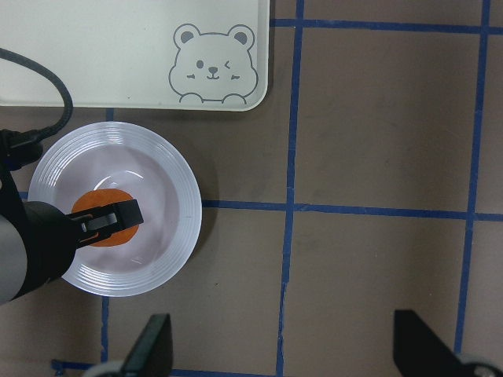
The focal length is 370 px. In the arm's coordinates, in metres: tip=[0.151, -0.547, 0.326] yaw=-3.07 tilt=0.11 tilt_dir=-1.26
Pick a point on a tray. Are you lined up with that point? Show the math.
Tray: pixel (147, 54)
Where the gripper would land: (269, 230)
Offset right in the image ~ -0.155 m
Offset up in the image ~ 0.236 m
Image right, in the arm's axes = (cos(yaw), sin(yaw)) = (cos(-3.07), sin(-3.07)) = (-0.997, -0.072)
Image up, in the arm's axes = (-sin(yaw), cos(yaw)) = (0.072, -0.997)
Move = offset right * image right + offset up * image up = -0.155 * (-0.997, -0.072) + 0.236 * (0.072, -0.997) = (0.172, -0.224) m
New position = tip + move = (0.151, -0.547) + (0.172, -0.224) = (0.323, -0.771) m
Distance to move = sqrt(0.172**2 + (-0.224)**2) = 0.282 m
Lined up (within 0.02 m)? 0.282 >= 0.02, so no
